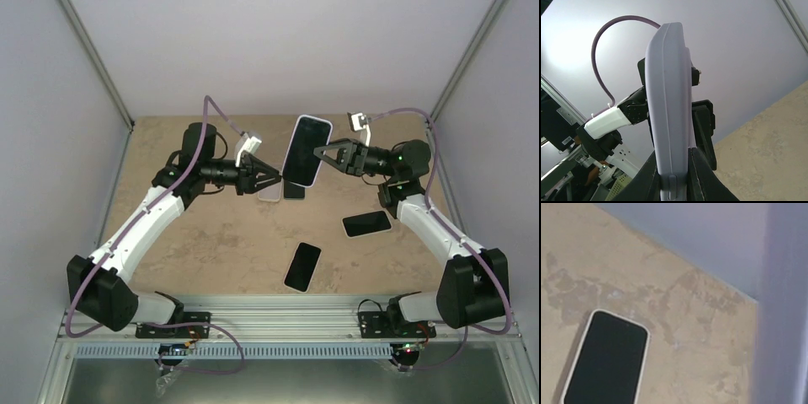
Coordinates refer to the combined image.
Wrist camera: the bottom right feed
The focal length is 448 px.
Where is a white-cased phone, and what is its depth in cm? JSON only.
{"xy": [605, 370], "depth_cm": 48.0}
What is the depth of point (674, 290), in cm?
64.8
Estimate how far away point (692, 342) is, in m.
0.59
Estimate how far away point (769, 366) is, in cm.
8.7
